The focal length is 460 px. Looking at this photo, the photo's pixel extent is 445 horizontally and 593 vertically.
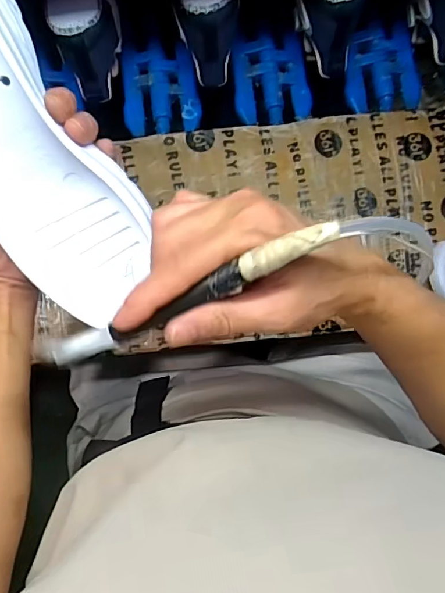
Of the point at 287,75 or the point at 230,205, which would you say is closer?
the point at 230,205

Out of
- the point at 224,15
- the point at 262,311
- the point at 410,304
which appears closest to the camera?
the point at 262,311

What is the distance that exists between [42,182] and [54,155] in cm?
1.9

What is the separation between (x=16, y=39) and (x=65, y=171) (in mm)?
75

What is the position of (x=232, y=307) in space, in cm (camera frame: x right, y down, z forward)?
(0.5, 0.6, 24.3)

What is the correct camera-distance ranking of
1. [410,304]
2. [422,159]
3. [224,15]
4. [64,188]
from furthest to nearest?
[422,159] → [224,15] → [64,188] → [410,304]

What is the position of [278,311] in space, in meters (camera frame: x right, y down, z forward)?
(0.030, 0.009, 0.246)

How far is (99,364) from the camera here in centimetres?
62.2

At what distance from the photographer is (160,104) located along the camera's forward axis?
0.581 meters

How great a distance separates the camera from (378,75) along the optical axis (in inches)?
23.92

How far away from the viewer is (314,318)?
0.257 meters

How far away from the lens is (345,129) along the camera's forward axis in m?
0.557

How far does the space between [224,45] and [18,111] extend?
0.328 metres

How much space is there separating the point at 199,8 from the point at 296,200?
22.0cm

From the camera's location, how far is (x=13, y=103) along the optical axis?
0.926ft

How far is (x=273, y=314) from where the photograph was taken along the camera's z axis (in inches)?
9.65

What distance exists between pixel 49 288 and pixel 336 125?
0.396m

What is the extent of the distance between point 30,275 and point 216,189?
0.898 feet

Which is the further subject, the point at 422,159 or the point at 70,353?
the point at 422,159

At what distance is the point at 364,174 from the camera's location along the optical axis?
547 mm

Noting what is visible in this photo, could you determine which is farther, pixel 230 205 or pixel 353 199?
pixel 353 199

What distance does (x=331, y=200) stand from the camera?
1.781 ft

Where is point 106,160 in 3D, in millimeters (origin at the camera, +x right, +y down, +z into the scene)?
(-76, -87, 303)
